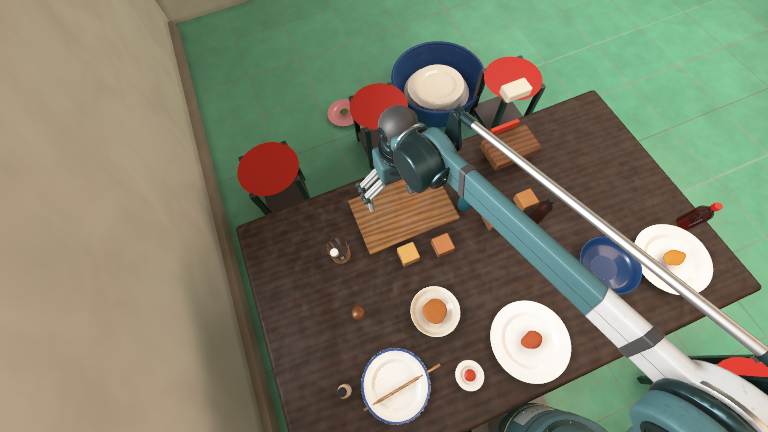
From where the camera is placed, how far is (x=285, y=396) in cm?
122.7

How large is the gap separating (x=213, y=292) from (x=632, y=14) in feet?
12.651

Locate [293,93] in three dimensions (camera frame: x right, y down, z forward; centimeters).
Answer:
(-72.6, -98.3, 280.2)

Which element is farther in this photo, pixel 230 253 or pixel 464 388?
pixel 230 253

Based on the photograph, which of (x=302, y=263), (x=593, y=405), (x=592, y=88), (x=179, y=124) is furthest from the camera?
(x=592, y=88)

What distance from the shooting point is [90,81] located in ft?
4.974

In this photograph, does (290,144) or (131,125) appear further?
(290,144)

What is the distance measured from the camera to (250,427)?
5.593ft

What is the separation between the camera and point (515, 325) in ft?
4.194

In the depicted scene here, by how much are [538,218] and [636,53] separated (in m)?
2.402

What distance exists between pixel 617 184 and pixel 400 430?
130.4 cm

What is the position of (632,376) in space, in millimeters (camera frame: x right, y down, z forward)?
(1365, 881, 1918)

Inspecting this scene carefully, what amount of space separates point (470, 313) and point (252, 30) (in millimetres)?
3083

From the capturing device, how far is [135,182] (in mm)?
1553

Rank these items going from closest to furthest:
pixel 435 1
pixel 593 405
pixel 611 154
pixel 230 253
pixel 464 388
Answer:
pixel 464 388 → pixel 611 154 → pixel 593 405 → pixel 230 253 → pixel 435 1

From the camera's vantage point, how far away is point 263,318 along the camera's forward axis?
133.4 centimetres

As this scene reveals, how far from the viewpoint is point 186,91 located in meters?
2.730

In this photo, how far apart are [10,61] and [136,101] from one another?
78.3 centimetres

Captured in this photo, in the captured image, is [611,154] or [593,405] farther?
[593,405]

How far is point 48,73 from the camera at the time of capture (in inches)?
49.94

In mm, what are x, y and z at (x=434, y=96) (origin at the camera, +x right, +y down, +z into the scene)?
(372, -879, 2570)

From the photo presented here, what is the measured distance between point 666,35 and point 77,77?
3.950 metres

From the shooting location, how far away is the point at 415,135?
0.667 metres
